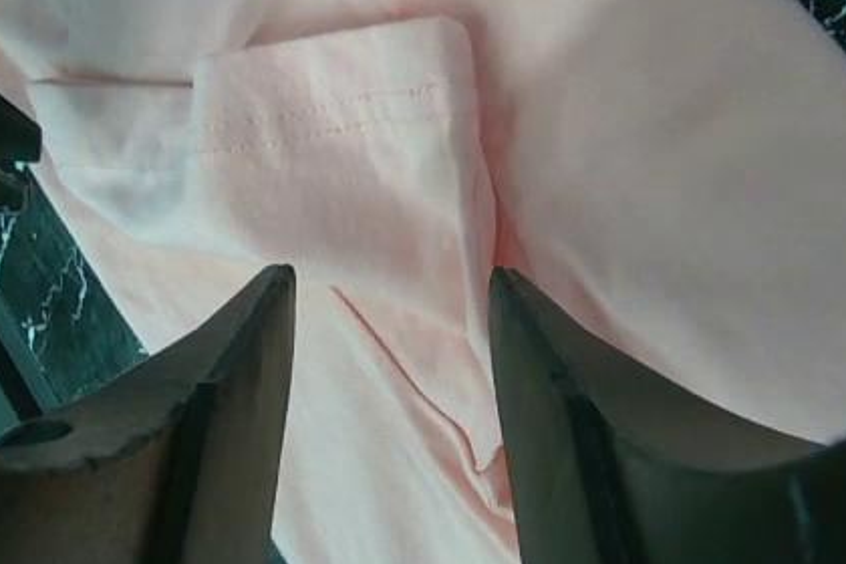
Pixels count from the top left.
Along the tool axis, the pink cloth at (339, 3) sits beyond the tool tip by 7.7 cm.
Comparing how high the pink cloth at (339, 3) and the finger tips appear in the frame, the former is higher.
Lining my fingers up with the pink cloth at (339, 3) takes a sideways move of 1.3 cm to the left.
